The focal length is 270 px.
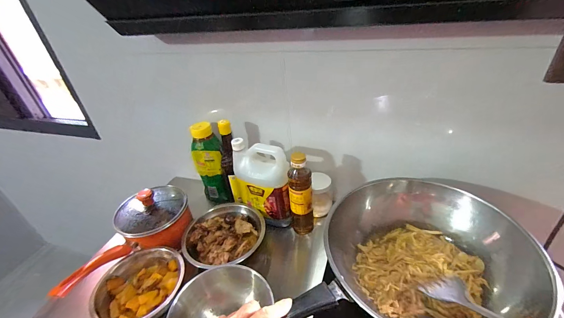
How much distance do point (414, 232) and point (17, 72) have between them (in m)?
1.464

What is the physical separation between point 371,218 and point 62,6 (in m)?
1.119

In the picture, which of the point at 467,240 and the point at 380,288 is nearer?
the point at 380,288

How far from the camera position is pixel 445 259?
48.2 centimetres

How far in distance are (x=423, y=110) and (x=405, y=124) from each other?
5.3 centimetres

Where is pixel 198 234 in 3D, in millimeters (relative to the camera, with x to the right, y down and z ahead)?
(-200, 180, 647)

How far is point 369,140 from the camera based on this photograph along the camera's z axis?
2.440 ft

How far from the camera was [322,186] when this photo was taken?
0.677m

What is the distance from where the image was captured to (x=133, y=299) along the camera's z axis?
0.548 m

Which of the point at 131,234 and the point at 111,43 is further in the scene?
the point at 111,43

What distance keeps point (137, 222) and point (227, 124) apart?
30.7 cm

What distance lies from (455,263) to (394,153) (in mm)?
319

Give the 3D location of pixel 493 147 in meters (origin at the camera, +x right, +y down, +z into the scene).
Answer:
(0.452, -0.025, 0.577)

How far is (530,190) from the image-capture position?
0.535 m

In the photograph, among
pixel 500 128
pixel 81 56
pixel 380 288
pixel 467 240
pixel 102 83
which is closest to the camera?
pixel 380 288

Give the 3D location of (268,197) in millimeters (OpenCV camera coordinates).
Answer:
(-32, 93, 655)

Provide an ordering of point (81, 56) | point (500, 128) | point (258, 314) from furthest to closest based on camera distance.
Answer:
1. point (81, 56)
2. point (500, 128)
3. point (258, 314)

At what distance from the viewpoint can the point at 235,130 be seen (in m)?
0.741

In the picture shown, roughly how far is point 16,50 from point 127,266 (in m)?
1.055

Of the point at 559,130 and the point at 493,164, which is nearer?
the point at 559,130

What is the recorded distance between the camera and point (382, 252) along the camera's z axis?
506 millimetres

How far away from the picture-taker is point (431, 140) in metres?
0.675

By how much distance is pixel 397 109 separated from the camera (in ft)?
2.295
